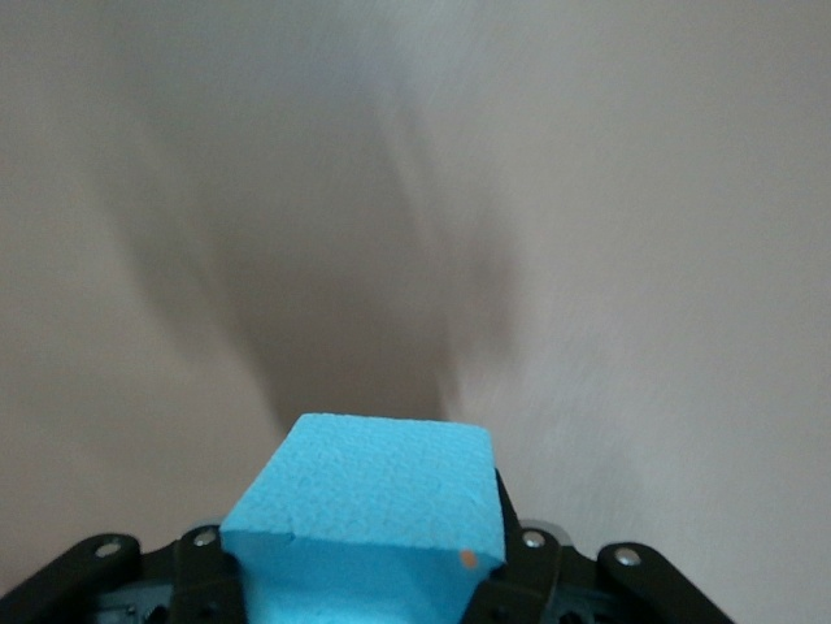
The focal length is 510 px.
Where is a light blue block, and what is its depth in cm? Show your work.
Pixel: (353, 527)
Opposite edges: (226, 519), (501, 519)
Span in pixels = 501 - 226 = 275 px
Physical span ≈ 5.8 cm
Depth = focal length × physical span / span in pixels = 510 × 5.8 / 275 = 10.8 cm
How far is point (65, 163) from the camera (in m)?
0.184
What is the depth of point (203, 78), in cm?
17.5
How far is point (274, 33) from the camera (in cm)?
17.0
